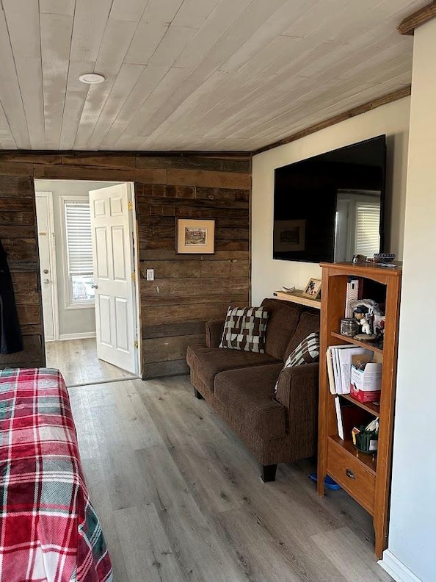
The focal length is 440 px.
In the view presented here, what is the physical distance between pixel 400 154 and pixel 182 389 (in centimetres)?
285

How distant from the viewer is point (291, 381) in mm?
2660

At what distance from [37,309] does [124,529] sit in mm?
2480

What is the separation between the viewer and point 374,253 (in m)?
2.79

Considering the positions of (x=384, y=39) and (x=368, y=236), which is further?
(x=368, y=236)

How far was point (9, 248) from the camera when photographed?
4048 millimetres

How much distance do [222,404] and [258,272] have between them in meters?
1.80

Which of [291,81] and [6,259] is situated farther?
[6,259]

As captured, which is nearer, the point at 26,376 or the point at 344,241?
the point at 26,376

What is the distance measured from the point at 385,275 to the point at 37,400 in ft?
5.61

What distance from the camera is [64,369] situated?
201 inches

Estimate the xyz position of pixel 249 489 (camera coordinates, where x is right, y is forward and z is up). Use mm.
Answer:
(195, 2698, -1210)

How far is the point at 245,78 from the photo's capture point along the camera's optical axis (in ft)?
7.58

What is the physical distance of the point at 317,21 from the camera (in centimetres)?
170

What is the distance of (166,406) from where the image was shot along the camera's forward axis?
3.96m

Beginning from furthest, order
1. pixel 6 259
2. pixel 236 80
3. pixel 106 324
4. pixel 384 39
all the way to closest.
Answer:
pixel 106 324
pixel 6 259
pixel 236 80
pixel 384 39

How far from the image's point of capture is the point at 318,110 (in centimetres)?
304

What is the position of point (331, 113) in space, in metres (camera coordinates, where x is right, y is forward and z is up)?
(0.80, 3.14, 1.25)

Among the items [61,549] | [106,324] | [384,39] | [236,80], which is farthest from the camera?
[106,324]

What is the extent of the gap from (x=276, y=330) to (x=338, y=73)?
2154 millimetres

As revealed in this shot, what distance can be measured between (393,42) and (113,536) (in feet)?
8.86

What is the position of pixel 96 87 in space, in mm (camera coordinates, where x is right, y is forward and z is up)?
(-643, 2341, 1077)

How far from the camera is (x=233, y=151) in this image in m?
4.52
